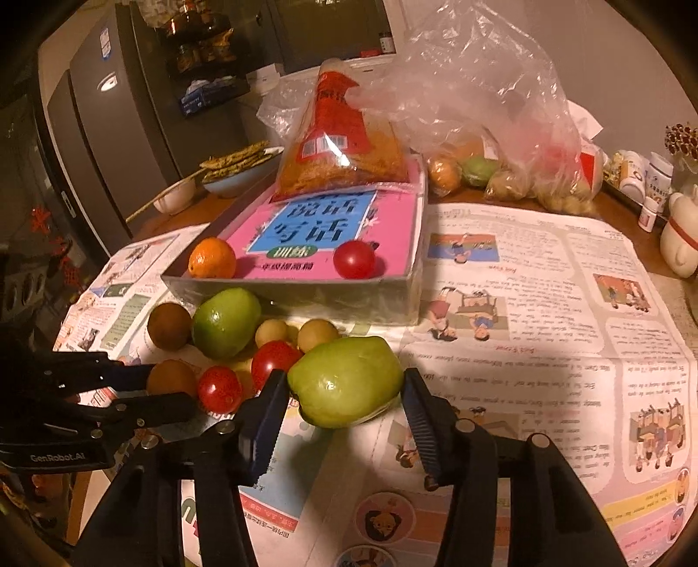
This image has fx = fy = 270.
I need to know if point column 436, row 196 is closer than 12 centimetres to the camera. no
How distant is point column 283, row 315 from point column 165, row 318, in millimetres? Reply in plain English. The estimated distance from point column 283, row 315 to point column 165, row 318 is 98 millimetres.
